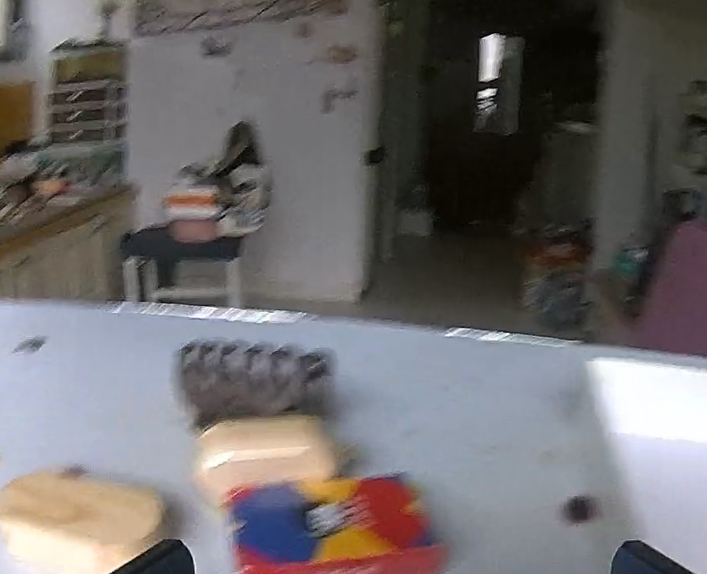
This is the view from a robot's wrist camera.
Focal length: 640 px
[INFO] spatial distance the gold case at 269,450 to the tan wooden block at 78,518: 9.5 cm
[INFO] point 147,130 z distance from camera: 275.4 cm
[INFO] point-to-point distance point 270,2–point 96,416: 251.7 cm
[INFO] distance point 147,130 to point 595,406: 276.9 cm
